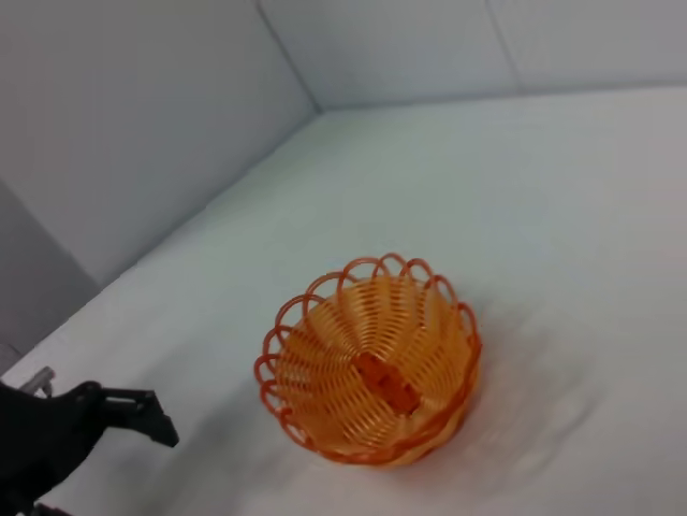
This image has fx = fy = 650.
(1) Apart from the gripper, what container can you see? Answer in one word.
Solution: Basket
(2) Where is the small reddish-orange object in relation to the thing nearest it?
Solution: It is at the bottom of the woven basket, inside it.
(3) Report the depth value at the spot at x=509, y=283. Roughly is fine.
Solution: About 42 cm
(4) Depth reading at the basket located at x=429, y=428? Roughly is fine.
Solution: About 31 cm
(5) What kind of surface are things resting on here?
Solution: They are resting on a plain, whitish flat surface.
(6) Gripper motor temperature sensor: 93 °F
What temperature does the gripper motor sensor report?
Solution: 93 °F
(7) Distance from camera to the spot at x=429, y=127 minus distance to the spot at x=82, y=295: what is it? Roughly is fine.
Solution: About -22 cm
